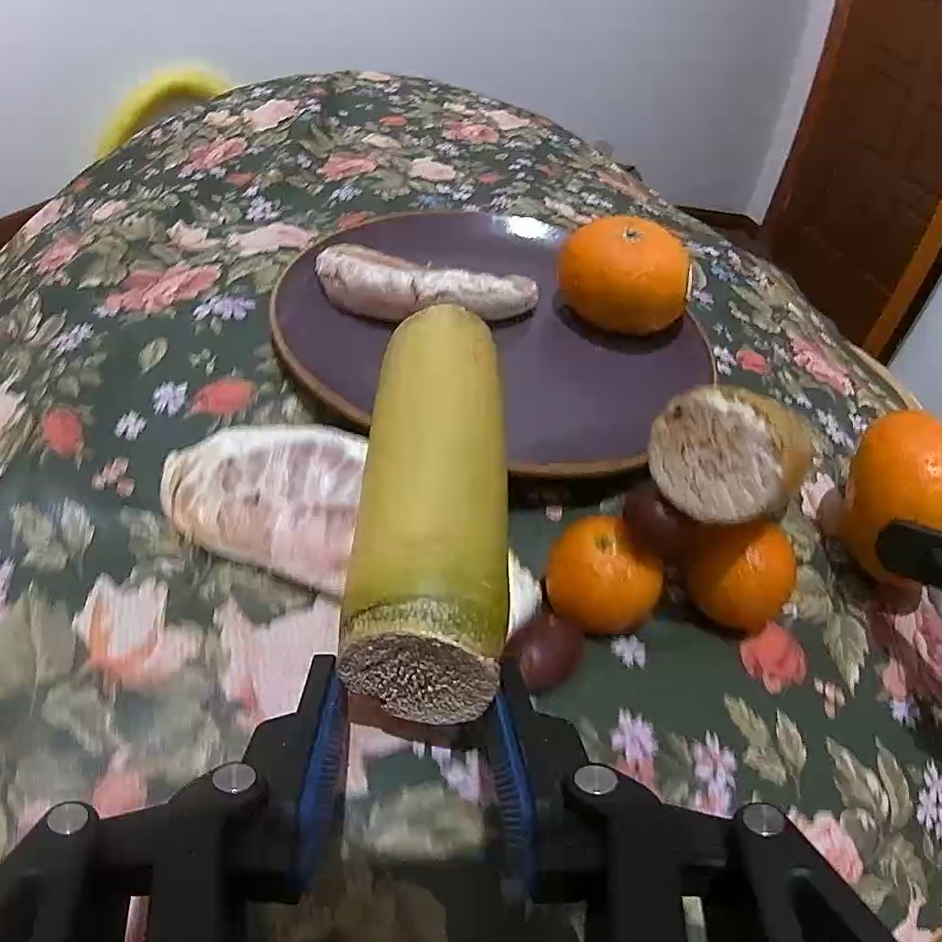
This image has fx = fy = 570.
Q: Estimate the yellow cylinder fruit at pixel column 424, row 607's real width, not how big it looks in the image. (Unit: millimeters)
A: 31mm
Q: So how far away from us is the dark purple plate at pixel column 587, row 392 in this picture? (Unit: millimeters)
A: 216mm
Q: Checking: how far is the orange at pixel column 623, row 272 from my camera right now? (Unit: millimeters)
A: 210mm
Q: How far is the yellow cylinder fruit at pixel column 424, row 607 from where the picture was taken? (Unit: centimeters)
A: 9.9cm
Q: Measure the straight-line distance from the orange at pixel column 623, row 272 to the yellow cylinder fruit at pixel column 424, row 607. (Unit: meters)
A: 0.187m
